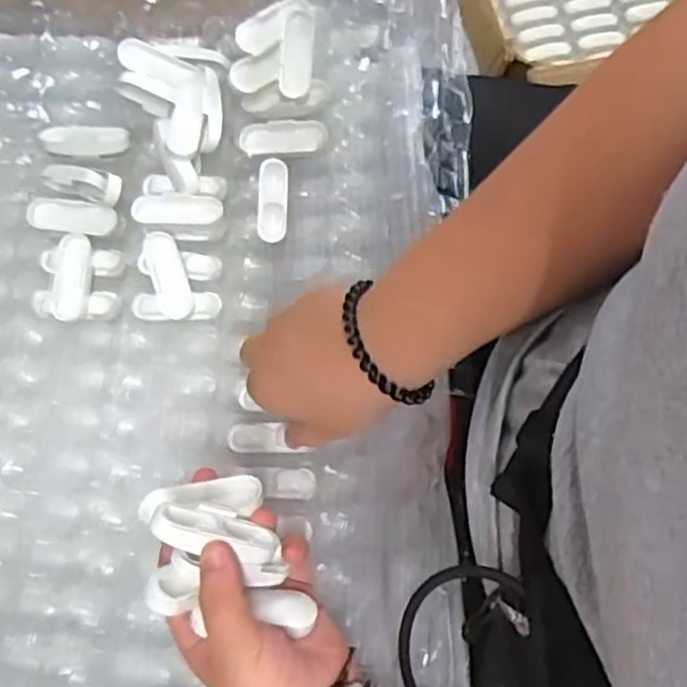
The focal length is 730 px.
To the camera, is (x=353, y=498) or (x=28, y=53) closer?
(x=353, y=498)

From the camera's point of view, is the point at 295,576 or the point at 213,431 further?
the point at 213,431

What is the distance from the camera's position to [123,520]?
488 millimetres

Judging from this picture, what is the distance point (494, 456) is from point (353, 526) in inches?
4.82

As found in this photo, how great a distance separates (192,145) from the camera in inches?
20.66

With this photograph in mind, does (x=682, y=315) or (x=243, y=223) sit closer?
(x=682, y=315)

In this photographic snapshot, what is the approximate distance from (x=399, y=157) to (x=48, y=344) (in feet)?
0.948

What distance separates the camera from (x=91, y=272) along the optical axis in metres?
0.532

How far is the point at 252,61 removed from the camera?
20.99 inches

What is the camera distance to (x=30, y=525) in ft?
1.615

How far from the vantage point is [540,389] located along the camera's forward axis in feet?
1.171

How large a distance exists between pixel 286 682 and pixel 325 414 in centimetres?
13.9

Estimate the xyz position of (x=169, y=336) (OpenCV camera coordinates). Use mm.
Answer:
(-127, -5, 531)

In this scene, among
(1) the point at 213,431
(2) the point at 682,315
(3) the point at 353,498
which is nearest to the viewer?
(2) the point at 682,315

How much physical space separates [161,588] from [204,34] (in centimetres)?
43.5

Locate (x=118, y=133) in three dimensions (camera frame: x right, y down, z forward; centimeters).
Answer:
(-16.9, -15.8, 54.7)

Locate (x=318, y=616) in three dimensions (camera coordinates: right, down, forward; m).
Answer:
(-0.014, 0.149, 0.398)

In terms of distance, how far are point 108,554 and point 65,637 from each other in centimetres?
5.5

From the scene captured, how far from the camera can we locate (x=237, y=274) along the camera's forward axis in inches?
21.27

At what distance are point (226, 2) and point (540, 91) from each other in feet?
0.869

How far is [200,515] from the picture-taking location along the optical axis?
365 millimetres

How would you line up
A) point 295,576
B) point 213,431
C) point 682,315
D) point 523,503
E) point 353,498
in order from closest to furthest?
point 682,315
point 523,503
point 295,576
point 353,498
point 213,431

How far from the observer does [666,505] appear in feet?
0.684
